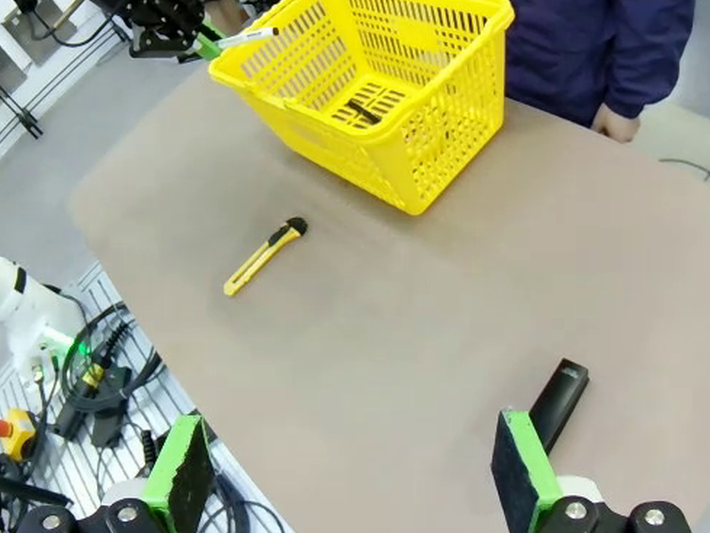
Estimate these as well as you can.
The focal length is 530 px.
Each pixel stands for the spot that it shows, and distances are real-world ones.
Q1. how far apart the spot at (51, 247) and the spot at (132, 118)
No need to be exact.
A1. The distance of the spot at (51, 247) from the spot at (132, 118) is about 933 mm.

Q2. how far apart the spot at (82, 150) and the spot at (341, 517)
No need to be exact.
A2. The distance of the spot at (82, 150) from the spot at (341, 517) is about 3160 mm.

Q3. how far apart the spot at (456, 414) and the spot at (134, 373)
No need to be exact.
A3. The distance of the spot at (456, 414) from the spot at (134, 373) is about 626 mm.

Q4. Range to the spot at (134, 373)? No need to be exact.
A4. The spot at (134, 373) sits 884 mm from the camera.

